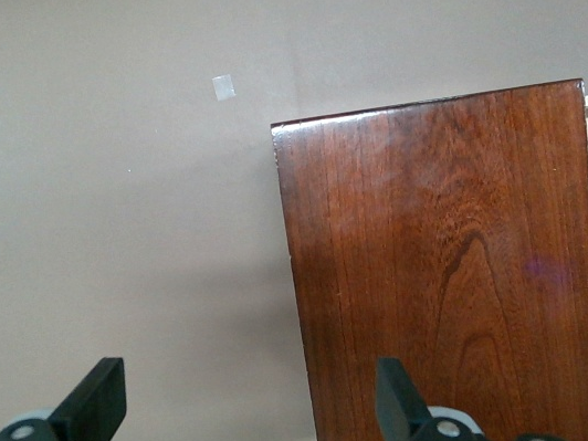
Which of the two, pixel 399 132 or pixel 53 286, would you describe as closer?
pixel 399 132

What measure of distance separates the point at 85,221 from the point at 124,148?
4.46 inches

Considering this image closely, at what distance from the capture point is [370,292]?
368 millimetres

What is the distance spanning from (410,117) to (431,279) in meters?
0.136

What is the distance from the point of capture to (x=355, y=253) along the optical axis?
36.3cm

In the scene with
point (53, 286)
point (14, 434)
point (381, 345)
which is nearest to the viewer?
point (14, 434)

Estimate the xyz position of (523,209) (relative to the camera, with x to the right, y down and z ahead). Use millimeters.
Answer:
(191, -9, 363)

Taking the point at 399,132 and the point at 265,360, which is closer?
the point at 399,132

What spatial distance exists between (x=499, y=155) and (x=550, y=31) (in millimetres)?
304

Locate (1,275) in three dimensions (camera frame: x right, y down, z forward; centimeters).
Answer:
(-40.6, 7.7, 57.5)

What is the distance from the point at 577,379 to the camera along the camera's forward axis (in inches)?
15.17

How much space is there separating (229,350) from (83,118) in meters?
0.369

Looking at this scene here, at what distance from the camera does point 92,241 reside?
57.1 cm

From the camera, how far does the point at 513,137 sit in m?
0.355

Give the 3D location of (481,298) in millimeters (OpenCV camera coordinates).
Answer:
(160, 67, 372)

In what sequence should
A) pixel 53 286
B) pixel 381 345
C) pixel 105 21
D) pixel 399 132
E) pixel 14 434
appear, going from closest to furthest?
1. pixel 14 434
2. pixel 399 132
3. pixel 381 345
4. pixel 105 21
5. pixel 53 286

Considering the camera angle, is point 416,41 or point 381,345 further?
point 416,41

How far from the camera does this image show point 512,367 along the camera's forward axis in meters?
0.382

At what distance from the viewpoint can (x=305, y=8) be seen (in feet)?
1.753

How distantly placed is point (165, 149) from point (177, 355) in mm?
284

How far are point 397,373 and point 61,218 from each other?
55.4cm

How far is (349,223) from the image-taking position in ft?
1.181

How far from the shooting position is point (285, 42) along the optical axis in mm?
540
